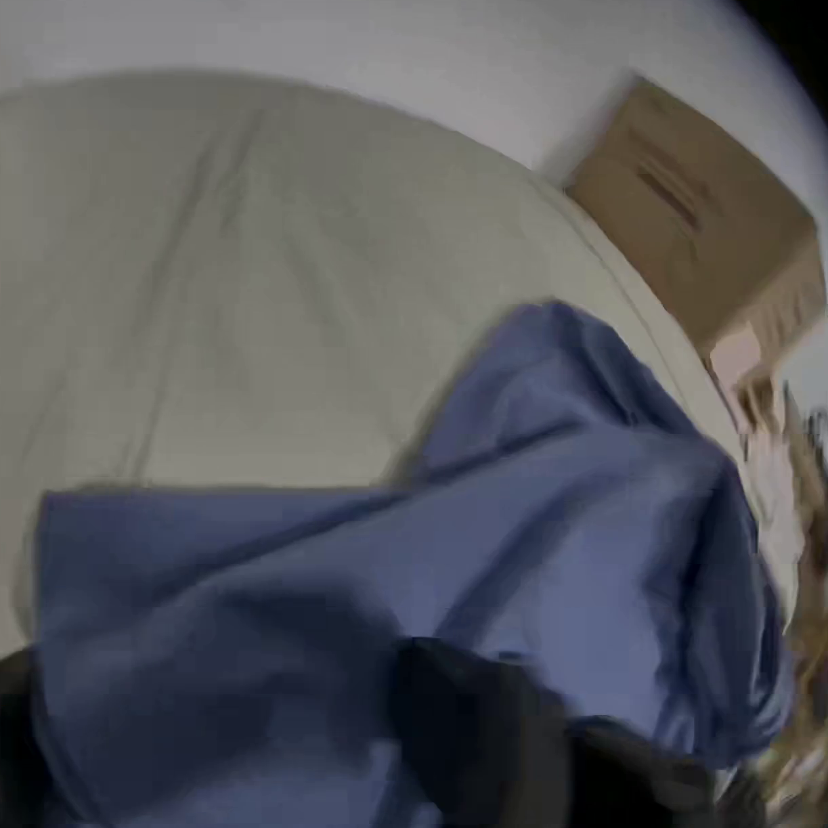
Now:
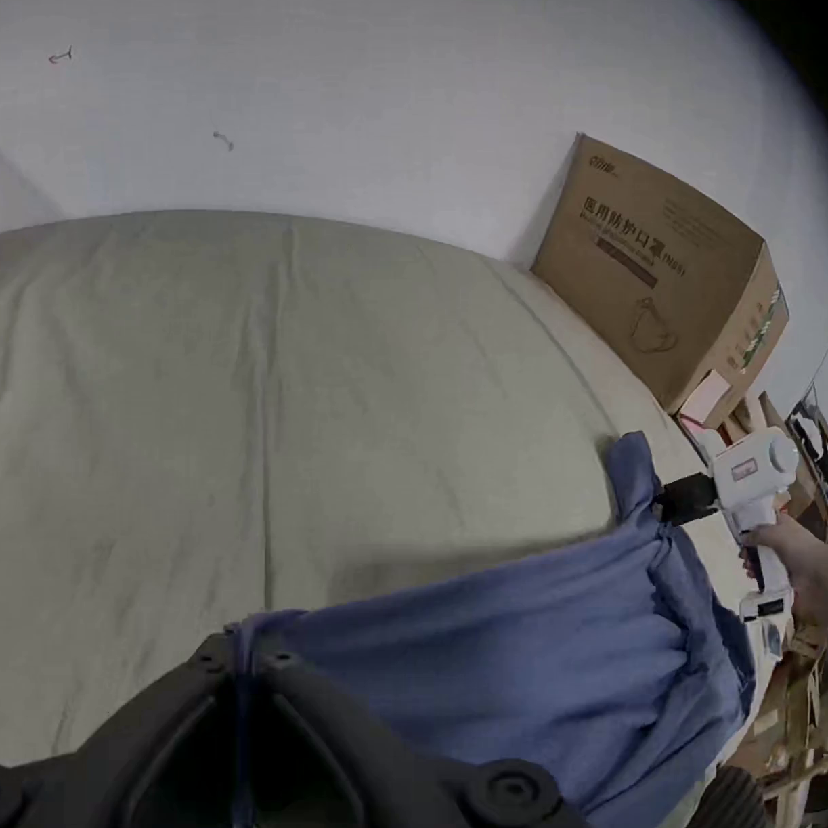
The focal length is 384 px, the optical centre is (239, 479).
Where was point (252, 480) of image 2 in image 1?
[168, 270]
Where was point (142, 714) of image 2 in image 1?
on the gripper
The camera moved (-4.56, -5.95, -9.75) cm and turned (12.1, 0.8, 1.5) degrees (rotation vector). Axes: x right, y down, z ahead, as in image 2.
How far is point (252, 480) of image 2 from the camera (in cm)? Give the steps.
In image 1: (168, 270)
Lens distortion: too large to triangulate
Estimated depth ~ 26.9 cm
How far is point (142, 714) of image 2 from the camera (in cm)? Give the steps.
In image 1: it moves with the camera, so can't triangulate
Estimated depth ~ 7.0 cm
